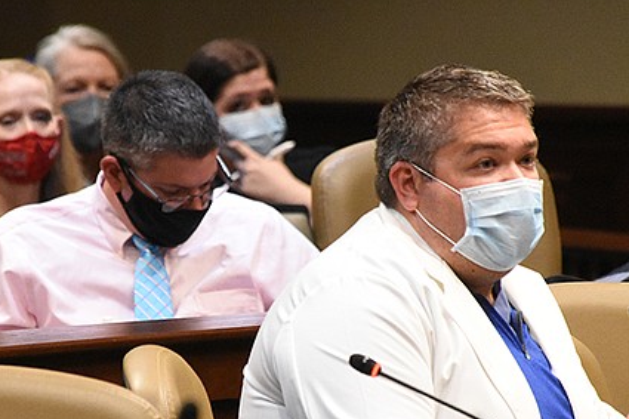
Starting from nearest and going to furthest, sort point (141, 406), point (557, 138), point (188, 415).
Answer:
point (188, 415), point (141, 406), point (557, 138)

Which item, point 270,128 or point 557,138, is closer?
point 270,128

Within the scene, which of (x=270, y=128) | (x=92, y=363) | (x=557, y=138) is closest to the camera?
(x=92, y=363)

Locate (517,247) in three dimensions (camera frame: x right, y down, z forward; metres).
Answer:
(0.27, 0.05, 5.02)

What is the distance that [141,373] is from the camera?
16.3ft

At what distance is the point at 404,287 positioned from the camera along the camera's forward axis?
4.87 metres

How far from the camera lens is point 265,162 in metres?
9.67

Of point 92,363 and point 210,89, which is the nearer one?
point 92,363

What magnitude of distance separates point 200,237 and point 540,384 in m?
2.49

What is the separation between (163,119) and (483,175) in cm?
208

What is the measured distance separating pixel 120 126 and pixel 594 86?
7801mm

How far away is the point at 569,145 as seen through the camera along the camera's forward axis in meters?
15.2

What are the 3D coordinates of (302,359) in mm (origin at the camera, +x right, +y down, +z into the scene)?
(-15, 191, 4725)

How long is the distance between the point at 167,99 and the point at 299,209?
5.76 feet

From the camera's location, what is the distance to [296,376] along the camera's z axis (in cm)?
472

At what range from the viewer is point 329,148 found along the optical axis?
35.2 feet

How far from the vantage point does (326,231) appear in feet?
27.8

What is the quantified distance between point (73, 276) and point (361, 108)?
30.1 ft

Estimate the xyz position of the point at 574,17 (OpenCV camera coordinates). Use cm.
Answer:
(104, -77, 1487)

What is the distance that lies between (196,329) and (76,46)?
3753 millimetres

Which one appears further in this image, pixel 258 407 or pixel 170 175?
pixel 170 175

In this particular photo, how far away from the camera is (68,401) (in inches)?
187

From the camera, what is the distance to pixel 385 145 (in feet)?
17.2
